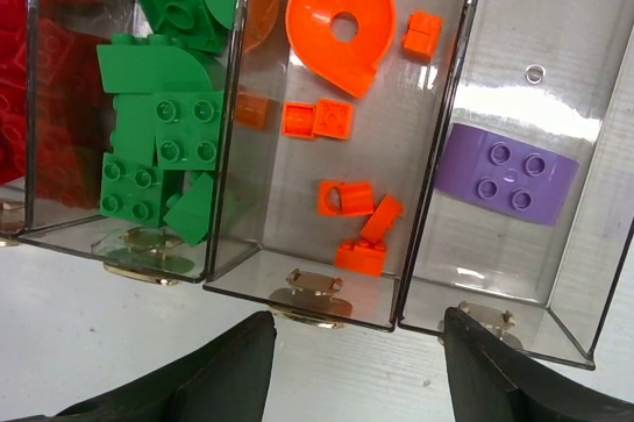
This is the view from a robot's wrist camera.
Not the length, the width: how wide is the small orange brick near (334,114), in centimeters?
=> 1.7 centimetres
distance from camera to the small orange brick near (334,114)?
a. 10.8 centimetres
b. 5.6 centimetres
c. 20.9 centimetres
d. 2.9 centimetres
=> c
